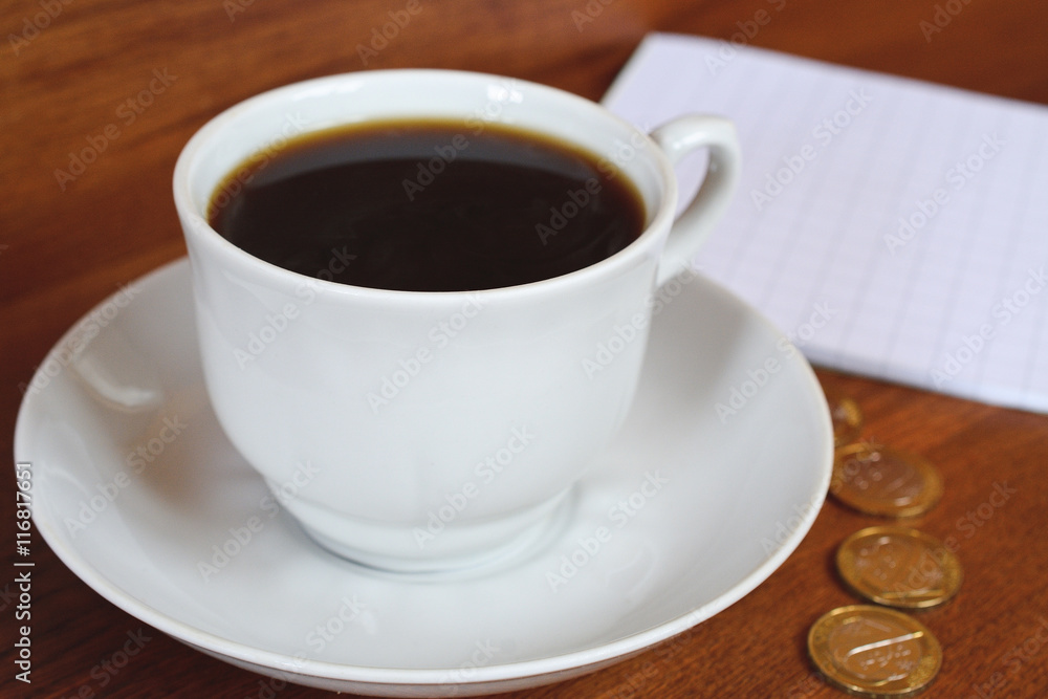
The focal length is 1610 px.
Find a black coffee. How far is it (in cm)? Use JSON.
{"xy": [429, 205], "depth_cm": 30.4}
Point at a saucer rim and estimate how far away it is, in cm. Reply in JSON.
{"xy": [429, 678], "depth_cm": 24.7}
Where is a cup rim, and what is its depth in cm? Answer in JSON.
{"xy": [402, 295], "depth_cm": 25.3}
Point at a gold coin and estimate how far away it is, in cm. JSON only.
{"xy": [899, 567], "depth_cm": 31.1}
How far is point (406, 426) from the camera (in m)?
0.27
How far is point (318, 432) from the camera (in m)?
0.27
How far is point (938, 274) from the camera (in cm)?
41.0
